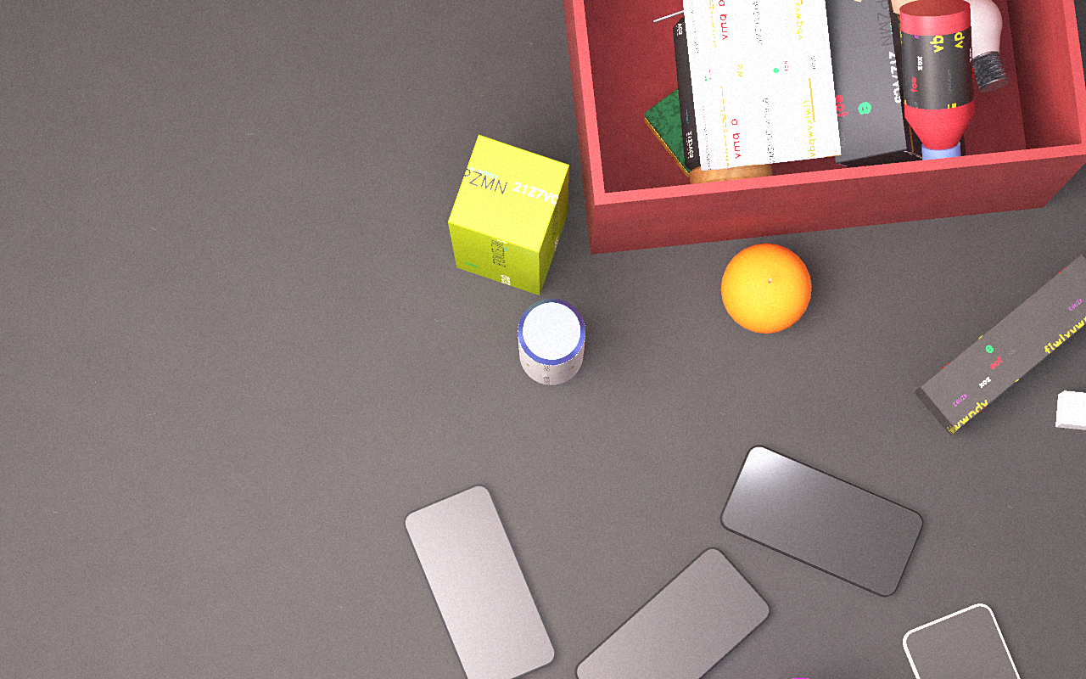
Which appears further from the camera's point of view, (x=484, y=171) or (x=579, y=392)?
(x=579, y=392)

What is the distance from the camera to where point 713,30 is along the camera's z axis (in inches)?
85.04

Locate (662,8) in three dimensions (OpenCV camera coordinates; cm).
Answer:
(10.0, -27.8, 235.3)

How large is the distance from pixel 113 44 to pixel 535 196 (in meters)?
0.448

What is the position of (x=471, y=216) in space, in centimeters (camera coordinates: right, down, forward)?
(-5.4, -9.4, 211.8)

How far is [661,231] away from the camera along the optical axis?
2252 mm

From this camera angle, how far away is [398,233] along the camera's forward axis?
233.0 centimetres

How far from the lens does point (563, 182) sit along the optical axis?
83.75 inches

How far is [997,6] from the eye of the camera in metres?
2.353

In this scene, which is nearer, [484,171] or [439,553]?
[484,171]

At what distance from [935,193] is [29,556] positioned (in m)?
0.793

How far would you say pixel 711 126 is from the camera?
218.7 centimetres

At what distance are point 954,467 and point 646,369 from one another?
26.5cm

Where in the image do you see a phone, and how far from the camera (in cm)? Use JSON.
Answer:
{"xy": [682, 625], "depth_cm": 227.6}

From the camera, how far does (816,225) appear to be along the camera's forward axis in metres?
2.301

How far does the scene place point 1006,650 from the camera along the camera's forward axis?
227.3 cm

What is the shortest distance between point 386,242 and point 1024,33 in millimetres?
553
